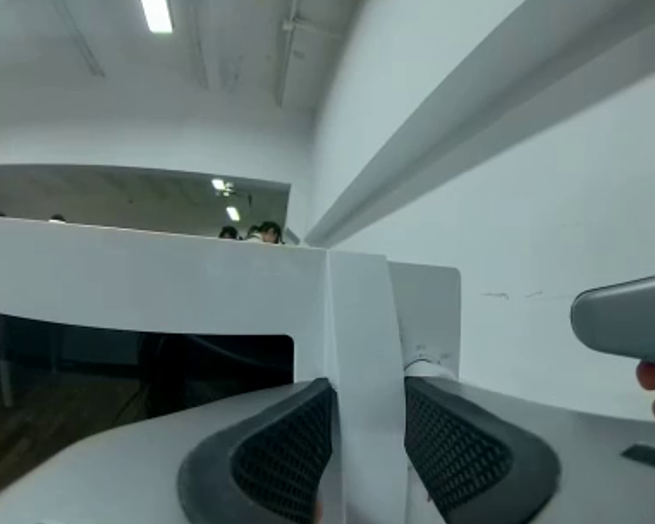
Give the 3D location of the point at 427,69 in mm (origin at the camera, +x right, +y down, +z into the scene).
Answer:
(255, -525, 568)

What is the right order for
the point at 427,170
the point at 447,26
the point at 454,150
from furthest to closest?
the point at 427,170
the point at 454,150
the point at 447,26

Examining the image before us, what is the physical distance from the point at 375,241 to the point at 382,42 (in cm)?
93.4

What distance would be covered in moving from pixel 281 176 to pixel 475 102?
8.084 ft

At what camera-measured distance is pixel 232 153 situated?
267.0 centimetres

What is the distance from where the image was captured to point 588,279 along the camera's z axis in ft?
1.02

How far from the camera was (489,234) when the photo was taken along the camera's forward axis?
557 mm

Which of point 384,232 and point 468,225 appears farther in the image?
point 384,232

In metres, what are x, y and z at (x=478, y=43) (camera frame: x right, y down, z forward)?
(0.290, -0.446, 0.371)

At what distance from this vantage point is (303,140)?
9.309ft

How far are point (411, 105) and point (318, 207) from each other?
1324mm

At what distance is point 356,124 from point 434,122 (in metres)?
0.60

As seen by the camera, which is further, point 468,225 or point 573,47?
point 468,225

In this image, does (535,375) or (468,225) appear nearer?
(535,375)

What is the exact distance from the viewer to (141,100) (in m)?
2.44

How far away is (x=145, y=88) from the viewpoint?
2442 millimetres

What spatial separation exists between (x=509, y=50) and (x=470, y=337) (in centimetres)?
68.5

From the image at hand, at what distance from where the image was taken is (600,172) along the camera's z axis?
0.933 feet

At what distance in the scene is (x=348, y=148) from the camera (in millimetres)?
1281

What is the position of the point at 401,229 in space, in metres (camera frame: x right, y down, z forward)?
(0.294, -0.132, 1.005)

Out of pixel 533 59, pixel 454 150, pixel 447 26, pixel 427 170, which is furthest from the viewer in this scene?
pixel 427 170

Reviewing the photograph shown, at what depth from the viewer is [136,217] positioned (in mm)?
4981

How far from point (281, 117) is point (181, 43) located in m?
1.35
